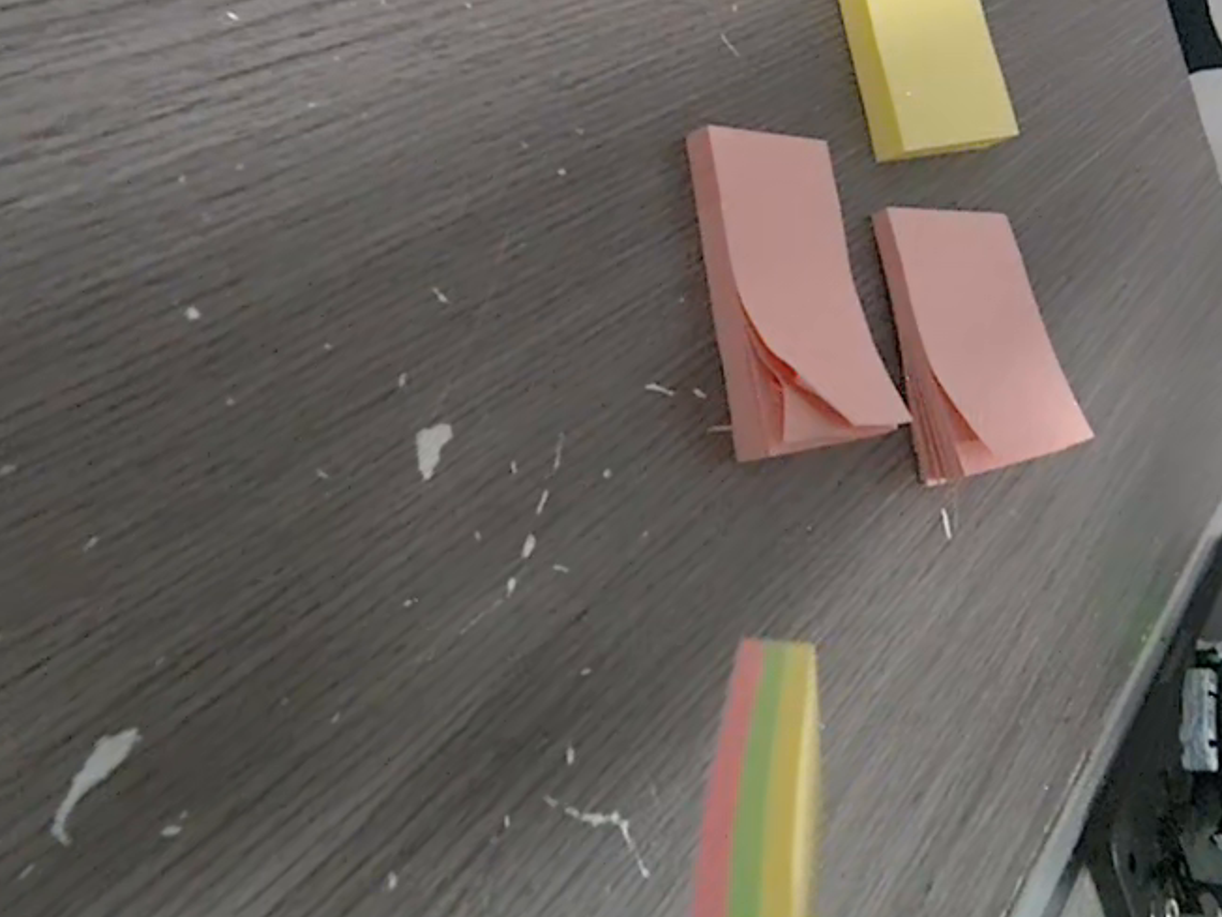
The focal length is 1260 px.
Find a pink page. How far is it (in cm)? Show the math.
Position in the image: (803, 372)
Edge pixels: (769, 135), (824, 445)
Span in the image = sqrt((824 - 769)^2 + (445 - 135)^2) = 315 px
Real span ≈ 7.5 cm
Distance from the camera = focal length * real span / span in the image = 1260 * 7.5 / 315 = 30.0 cm
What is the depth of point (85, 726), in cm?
17.5
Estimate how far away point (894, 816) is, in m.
0.322
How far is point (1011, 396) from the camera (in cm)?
38.2
